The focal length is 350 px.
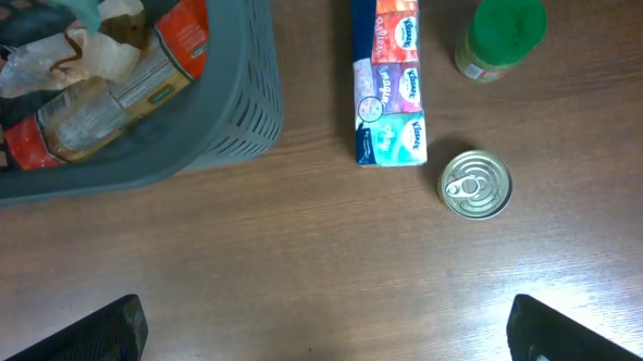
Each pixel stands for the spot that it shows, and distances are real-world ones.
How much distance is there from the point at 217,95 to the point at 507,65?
12.19 inches

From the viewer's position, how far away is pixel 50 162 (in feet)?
1.36

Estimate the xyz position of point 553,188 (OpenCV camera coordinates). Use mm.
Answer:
(267, 9, 398)

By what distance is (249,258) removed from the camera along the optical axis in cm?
44.8

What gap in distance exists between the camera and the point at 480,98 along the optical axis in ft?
1.35

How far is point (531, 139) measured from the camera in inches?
15.87

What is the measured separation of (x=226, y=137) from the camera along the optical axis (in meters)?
0.26

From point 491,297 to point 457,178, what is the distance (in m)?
0.15

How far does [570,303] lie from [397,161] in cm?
26.1

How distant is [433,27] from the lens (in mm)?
423

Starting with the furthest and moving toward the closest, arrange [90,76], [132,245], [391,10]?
[132,245]
[90,76]
[391,10]

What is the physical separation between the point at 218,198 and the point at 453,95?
0.32m

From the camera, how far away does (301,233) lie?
1.441 ft

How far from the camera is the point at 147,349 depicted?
465mm

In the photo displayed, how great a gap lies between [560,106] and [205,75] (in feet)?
1.34

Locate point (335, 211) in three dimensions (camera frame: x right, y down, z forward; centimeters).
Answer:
(1.8, 3.8, 43.4)

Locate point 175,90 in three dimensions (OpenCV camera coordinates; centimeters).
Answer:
(-17.1, -10.6, 41.9)

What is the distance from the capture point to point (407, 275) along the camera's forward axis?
420 mm

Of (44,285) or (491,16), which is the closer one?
(491,16)

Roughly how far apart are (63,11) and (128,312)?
52.0 cm

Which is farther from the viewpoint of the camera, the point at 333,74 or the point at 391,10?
the point at 333,74

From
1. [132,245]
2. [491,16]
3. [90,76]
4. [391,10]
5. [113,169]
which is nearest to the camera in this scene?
[113,169]
